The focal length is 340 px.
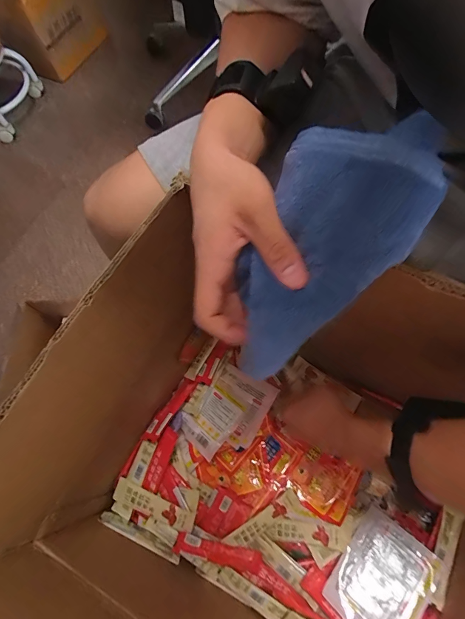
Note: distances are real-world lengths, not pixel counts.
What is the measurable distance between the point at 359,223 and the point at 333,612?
21.76 inches

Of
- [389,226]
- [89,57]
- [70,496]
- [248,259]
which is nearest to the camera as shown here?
[389,226]

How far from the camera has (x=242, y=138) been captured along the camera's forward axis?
278 millimetres

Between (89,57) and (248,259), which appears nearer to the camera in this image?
(248,259)

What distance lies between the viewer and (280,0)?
0.296 metres

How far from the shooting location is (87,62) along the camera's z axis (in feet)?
4.825

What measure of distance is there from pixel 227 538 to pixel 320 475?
177mm

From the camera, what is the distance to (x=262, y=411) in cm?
56.7

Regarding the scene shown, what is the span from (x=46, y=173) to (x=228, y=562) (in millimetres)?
1239

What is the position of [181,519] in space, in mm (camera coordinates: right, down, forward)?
(-76, 315, 509)

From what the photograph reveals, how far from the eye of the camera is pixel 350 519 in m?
0.530

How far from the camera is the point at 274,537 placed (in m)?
0.536

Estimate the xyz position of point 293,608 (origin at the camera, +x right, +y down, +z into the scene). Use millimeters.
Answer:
(87, 425, 482)

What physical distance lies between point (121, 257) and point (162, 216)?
0.176 feet

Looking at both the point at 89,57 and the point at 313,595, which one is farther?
the point at 89,57

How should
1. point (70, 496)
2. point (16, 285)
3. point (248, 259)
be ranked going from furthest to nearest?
point (16, 285), point (70, 496), point (248, 259)

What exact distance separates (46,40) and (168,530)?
164.9 centimetres

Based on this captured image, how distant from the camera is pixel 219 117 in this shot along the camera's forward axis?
0.902 ft

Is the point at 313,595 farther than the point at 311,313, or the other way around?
the point at 313,595

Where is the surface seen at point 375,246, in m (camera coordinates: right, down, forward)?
(0.091, -0.041, 0.217)

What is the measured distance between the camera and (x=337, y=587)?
48.5 cm

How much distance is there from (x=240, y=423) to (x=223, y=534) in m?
0.167

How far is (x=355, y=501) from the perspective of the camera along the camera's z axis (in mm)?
558
